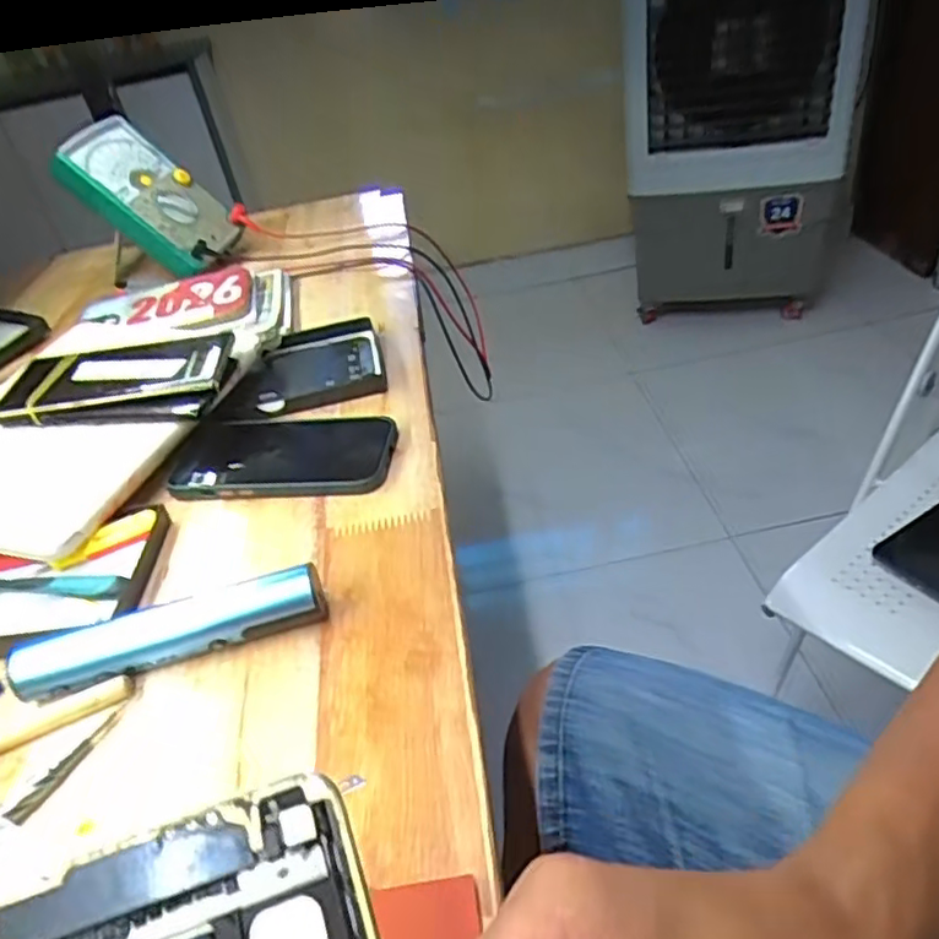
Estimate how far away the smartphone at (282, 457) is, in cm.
50.4
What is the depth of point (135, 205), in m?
0.77
